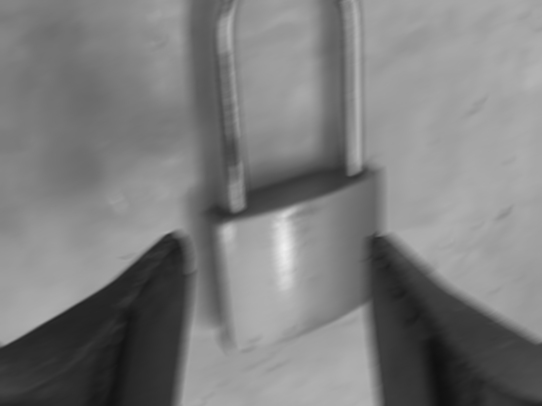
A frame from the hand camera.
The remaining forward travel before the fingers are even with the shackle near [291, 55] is 6 centimetres.
